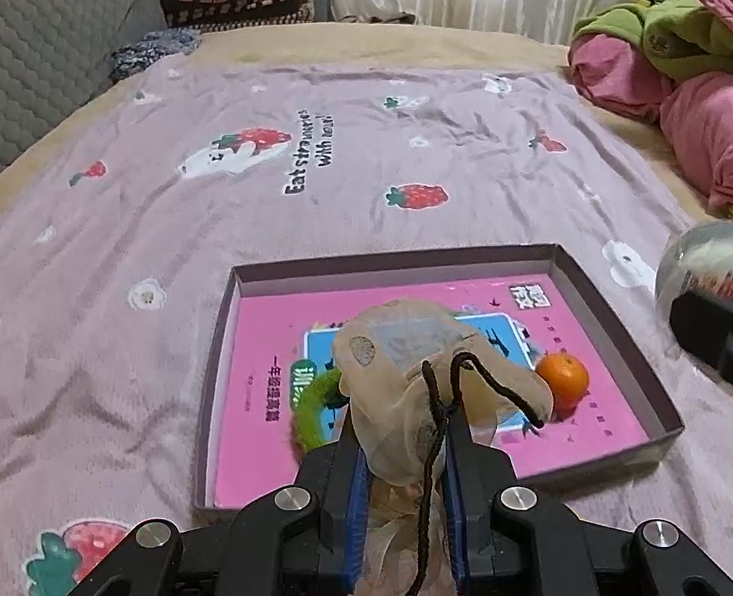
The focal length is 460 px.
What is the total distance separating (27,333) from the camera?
0.34m

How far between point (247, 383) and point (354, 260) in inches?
5.68

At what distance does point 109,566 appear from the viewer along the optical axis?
0.05m

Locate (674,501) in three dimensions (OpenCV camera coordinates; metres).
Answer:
(0.201, 0.138, 0.234)

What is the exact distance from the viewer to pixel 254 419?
30.0cm

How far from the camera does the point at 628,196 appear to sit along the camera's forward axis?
0.54 meters

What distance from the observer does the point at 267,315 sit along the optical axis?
0.38 meters

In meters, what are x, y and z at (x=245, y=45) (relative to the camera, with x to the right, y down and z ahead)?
(-0.395, -0.781, 1.247)

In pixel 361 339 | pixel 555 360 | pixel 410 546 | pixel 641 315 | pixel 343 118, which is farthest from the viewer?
pixel 343 118

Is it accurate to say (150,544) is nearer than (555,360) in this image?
Yes

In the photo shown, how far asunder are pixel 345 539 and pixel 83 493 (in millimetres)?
278

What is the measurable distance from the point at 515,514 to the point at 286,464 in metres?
0.23

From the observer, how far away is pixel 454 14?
237.4 centimetres

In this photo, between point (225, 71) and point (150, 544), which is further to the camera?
point (225, 71)

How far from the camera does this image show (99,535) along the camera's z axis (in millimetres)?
220

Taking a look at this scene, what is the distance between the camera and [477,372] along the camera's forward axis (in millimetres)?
102

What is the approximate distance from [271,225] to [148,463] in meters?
0.28

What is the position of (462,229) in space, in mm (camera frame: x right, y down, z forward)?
(104, -74, 485)

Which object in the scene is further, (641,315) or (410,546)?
(641,315)

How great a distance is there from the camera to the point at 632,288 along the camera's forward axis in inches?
15.77

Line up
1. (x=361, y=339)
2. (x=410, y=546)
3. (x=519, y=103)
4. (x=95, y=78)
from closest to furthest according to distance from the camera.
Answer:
(x=410, y=546), (x=361, y=339), (x=519, y=103), (x=95, y=78)

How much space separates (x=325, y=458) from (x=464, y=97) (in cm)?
82.3

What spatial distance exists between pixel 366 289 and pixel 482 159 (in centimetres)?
32.1
